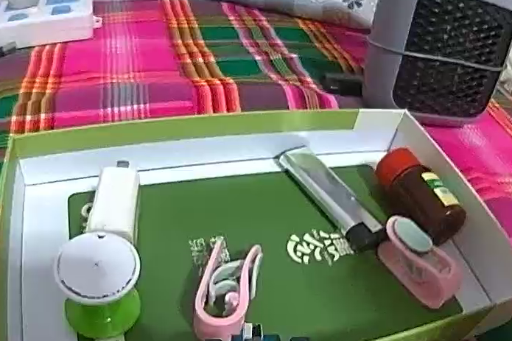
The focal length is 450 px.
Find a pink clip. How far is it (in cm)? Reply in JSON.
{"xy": [429, 274], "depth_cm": 20.7}
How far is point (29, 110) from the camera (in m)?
0.27
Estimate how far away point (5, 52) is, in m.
0.33
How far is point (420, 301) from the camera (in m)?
0.22
